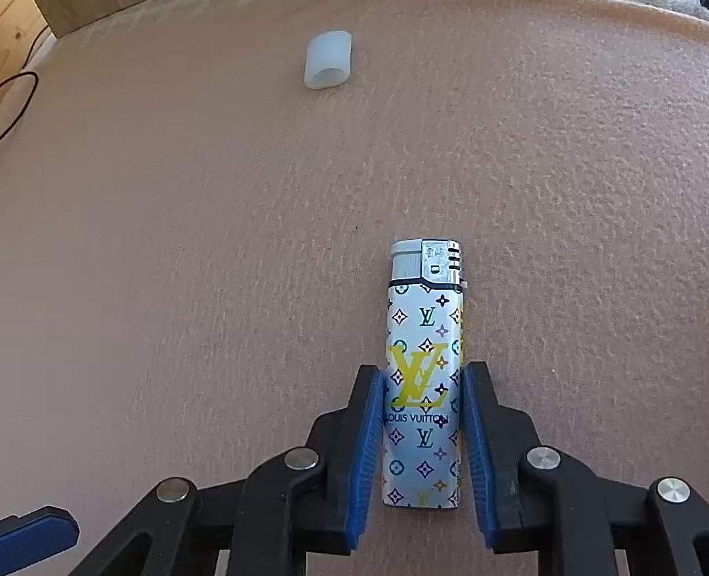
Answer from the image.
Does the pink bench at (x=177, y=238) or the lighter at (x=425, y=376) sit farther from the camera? pink bench
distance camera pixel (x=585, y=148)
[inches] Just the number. 5.3
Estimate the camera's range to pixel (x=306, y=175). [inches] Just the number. 6.6
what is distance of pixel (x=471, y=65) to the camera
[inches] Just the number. 6.3
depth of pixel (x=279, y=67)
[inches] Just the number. 7.8
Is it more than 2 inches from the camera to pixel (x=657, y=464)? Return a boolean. true
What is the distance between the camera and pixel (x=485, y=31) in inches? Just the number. 6.5
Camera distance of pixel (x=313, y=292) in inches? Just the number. 6.0
